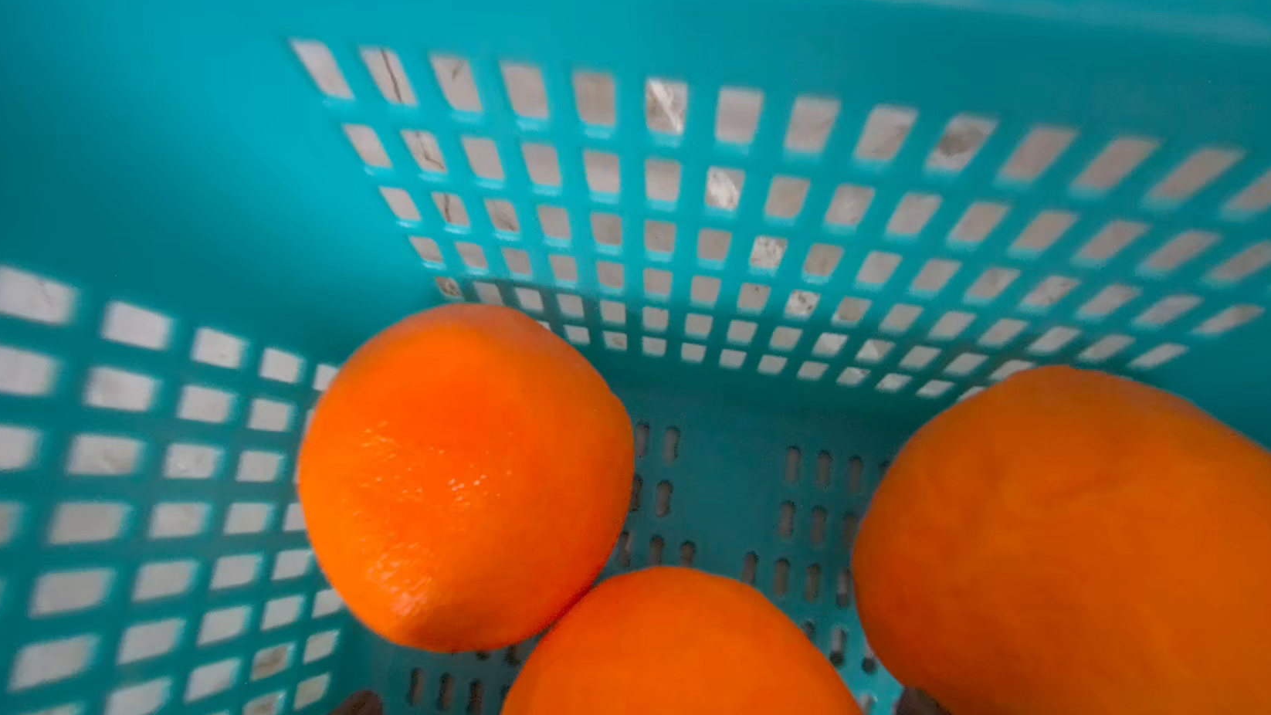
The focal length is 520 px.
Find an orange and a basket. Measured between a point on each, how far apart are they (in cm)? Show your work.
Orange: at (466, 455), depth ≈ 9.5 cm
Basket: at (842, 188), depth ≈ 8.5 cm
Gap in the image plane ≈ 7.7 cm
Depth gap = 9.5 − 8.5 = 1.0 cm
Straight-line distance = √(gap in the image plane² + depth gap²) = √(7.7² + 1.0²) = 7.8 cm
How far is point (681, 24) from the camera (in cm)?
6.3
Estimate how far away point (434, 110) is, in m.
0.080
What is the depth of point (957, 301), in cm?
10.8
